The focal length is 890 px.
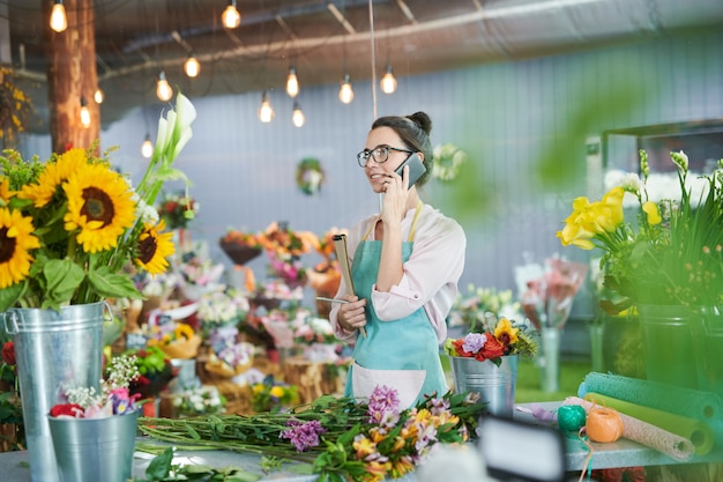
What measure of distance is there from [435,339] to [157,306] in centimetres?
324

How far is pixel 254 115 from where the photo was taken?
6746 millimetres

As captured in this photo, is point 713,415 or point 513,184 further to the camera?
point 513,184

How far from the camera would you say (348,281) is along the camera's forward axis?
2.60 metres

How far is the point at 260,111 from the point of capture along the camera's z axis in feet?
22.1

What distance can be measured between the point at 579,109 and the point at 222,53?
2621mm

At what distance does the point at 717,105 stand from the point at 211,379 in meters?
3.68

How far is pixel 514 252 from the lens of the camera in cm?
650

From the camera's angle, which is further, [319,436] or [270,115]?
[270,115]

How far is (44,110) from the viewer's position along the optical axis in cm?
568

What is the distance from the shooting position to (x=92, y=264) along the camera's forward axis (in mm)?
1742

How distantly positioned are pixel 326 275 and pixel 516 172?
1.67 metres

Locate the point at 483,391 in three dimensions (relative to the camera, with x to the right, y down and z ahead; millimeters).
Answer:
(279, 343, 2027)

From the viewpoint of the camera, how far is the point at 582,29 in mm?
6227

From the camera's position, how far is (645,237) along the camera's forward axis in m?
2.04

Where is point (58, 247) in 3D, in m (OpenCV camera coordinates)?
(-0.60, 0.01, 1.75)

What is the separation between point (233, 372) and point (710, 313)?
13.1ft

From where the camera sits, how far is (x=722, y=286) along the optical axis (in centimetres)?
190

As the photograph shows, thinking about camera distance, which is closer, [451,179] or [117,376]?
[117,376]

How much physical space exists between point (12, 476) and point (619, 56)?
17.1ft

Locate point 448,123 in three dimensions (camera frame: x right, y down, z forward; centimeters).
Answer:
(65, -88, 666)
